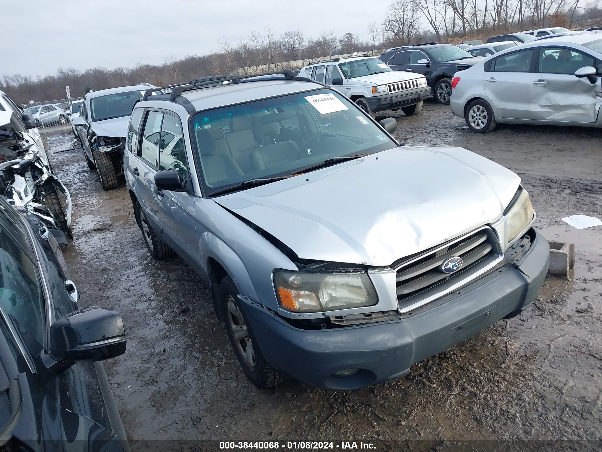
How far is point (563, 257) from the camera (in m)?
3.75
